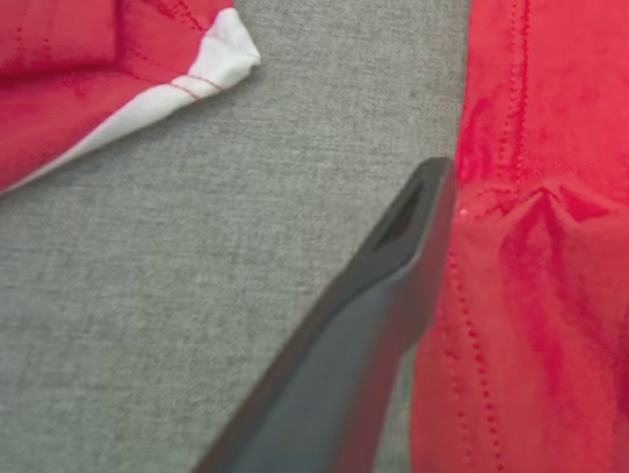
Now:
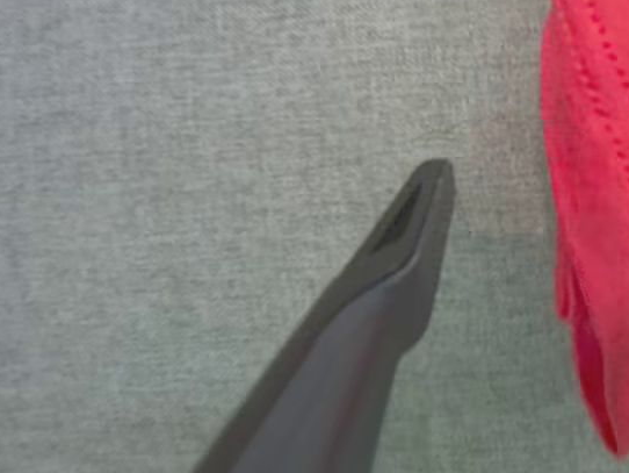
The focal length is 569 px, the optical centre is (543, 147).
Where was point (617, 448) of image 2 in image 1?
out of view
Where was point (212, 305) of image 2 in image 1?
out of view
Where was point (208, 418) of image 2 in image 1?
out of view
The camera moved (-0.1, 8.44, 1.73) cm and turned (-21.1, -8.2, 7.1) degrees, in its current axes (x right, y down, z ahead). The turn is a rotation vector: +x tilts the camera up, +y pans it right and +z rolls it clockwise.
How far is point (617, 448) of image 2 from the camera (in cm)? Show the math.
Match in image 1: out of view, so can't triangulate
Estimated depth ~ 11.3 cm
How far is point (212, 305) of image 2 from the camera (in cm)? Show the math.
Match in image 1: out of view, so can't triangulate
Estimated depth ~ 11.4 cm
